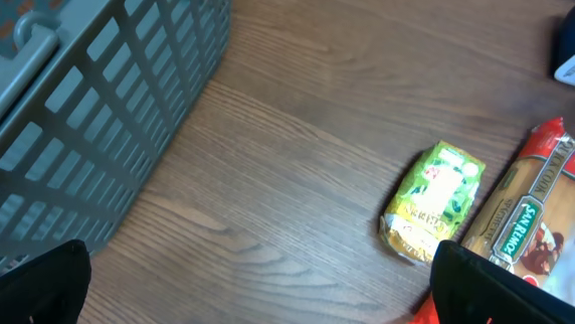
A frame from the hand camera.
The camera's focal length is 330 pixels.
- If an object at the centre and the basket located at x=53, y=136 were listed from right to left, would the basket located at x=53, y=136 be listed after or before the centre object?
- after
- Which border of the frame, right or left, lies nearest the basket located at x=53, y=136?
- left
